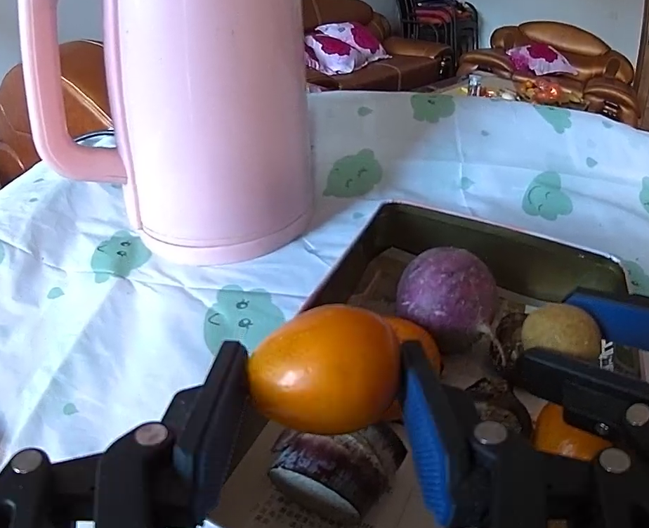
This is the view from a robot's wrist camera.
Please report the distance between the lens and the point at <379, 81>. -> 241.4 cm
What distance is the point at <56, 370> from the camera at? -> 19.1 cm
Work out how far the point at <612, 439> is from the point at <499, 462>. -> 5.3 cm
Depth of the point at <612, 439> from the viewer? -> 9.1 cm
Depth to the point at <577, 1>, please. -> 295.2 cm
